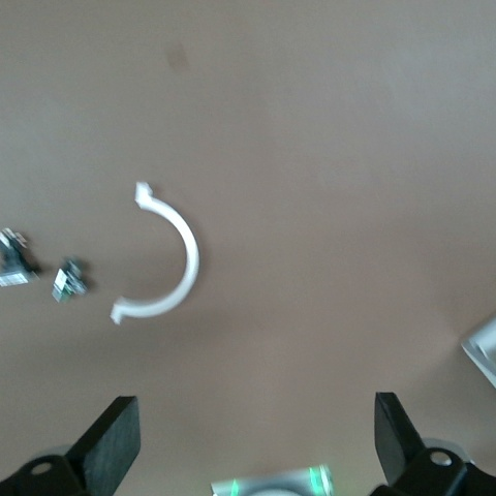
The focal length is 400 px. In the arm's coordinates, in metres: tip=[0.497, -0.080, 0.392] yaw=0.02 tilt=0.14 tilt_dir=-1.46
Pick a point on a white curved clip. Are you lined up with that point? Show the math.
White curved clip: pixel (126, 307)
Spot straight below the gripper: (272, 231)
Gap right in the image: about -0.208 m
Gap up in the image: about -0.101 m
Image right, in the arm's axes = (cos(yaw), sin(yaw)) = (cos(0.02), sin(0.02)) = (1.000, 0.020)
Image up, in the arm's axes = (-sin(yaw), cos(yaw)) = (-0.020, 1.000)
Move = gap right * image right + gap up * image up = -0.208 * (1.000, 0.020) + (-0.101) * (-0.020, 1.000) = (-0.206, -0.105) m
Target = tip + move = (0.497, -0.080) + (-0.206, -0.105) = (0.291, -0.185) m
Length of the move = sqrt((-0.206)^2 + (-0.105)^2) = 0.231 m
Lined up (within 0.02 m)? 0.231 >= 0.02, so no
